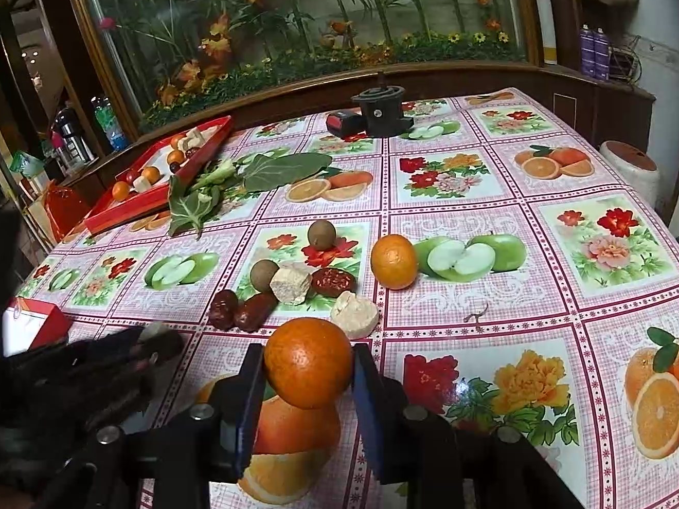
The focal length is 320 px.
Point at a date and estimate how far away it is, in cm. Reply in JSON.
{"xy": [331, 281], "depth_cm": 19.5}
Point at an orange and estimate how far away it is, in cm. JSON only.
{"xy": [393, 262], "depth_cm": 17.7}
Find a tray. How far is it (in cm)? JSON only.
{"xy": [108, 214], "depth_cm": 40.0}
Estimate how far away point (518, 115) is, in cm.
31.7
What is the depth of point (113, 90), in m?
1.085
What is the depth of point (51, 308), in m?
0.256
